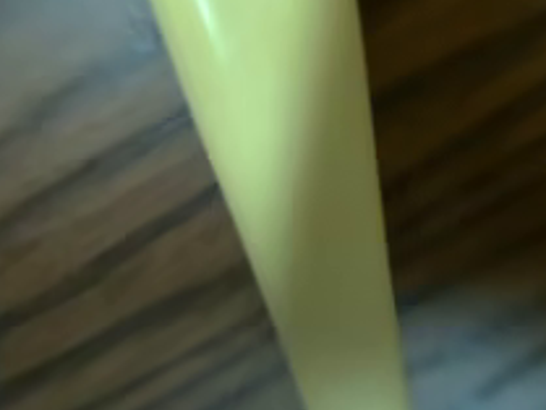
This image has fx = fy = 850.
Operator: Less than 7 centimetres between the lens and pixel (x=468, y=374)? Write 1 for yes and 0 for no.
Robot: 0
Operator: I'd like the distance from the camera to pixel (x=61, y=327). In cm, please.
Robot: 10.9 centimetres.
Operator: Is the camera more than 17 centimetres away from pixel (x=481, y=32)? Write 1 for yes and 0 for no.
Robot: 0
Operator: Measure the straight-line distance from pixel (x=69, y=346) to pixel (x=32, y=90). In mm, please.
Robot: 33 millimetres.
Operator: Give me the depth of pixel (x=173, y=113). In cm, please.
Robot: 9.8 centimetres.
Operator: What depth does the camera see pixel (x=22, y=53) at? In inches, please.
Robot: 3.8 inches.
